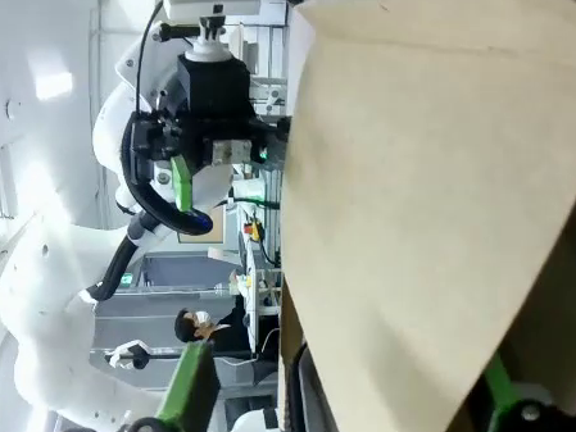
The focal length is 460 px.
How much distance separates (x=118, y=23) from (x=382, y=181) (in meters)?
5.868

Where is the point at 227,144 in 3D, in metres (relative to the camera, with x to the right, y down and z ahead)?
(-0.048, -0.056, 0.358)

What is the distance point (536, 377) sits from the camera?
7.39 inches

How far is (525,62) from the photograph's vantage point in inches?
4.59

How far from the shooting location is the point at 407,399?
5.60 inches

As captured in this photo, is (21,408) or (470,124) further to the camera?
(21,408)

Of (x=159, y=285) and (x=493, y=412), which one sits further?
(x=159, y=285)

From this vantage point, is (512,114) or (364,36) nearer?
(512,114)

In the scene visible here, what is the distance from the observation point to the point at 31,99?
340.8 cm

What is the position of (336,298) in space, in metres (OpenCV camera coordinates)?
(0.024, 0.040, 0.224)

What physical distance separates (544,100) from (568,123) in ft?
0.040

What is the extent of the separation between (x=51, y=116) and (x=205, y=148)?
4256mm

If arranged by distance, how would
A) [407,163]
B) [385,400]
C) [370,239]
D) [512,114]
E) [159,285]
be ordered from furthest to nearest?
[159,285], [370,239], [407,163], [385,400], [512,114]

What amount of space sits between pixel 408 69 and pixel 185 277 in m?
5.832

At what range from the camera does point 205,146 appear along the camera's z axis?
0.357 meters

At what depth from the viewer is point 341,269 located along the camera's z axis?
8.75 inches

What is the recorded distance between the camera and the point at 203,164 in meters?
0.359

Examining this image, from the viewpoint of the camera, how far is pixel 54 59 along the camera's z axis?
3.823 meters

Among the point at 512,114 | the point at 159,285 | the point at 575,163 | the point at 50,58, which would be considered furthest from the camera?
the point at 159,285

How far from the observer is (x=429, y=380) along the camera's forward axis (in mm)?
137

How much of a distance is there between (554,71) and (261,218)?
212.7 centimetres

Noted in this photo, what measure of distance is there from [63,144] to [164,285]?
2210 millimetres

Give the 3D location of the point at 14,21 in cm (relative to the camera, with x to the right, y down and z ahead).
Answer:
(-210.9, -147.5, 289.1)
